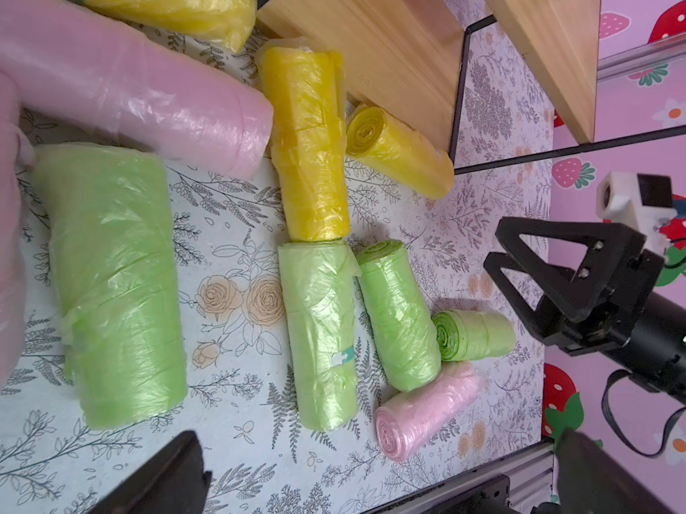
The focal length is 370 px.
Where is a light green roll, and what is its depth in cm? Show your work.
Location: (318, 265)
Edge pixels: (289, 338), (353, 332)
Apparent size = sqrt((353 - 289)**2 + (338 - 332)**2) = 64 px
Real size ~ 4.9 cm
Distance = focal length * real size / apparent size = 370 * 4.9 / 64 = 28.3 cm
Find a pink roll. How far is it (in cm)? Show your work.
Location: (91, 74)
Edge pixels: (96, 130), (138, 30)
Apparent size = sqrt((138 - 96)**2 + (130 - 30)**2) = 108 px
Real size ~ 5.5 cm
Distance = focal length * real size / apparent size = 370 * 5.5 / 108 = 18.8 cm
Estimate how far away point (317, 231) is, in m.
0.280
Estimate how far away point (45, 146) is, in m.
0.179
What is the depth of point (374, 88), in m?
0.373
